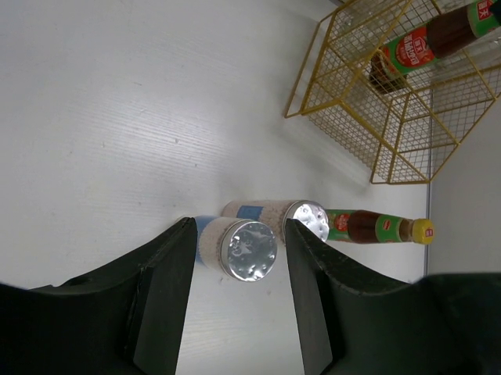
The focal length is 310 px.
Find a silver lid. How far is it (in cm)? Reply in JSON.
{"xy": [249, 242], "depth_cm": 28.1}
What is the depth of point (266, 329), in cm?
47.3
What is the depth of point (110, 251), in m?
0.35
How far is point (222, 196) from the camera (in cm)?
43.7
